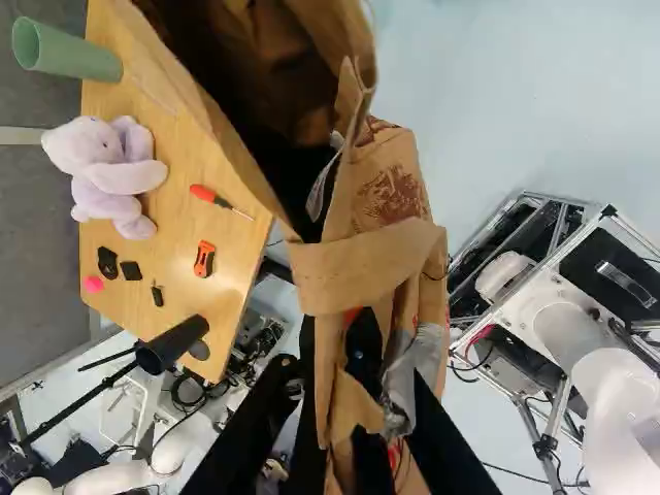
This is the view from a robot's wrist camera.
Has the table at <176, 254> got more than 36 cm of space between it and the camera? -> yep
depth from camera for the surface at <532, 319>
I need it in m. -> about 0.634 m
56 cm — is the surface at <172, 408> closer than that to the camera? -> nope
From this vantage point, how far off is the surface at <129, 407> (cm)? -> about 115.8 cm
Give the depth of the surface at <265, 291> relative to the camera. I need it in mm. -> about 1557 mm
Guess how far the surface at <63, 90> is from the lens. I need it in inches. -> about 23.6 in
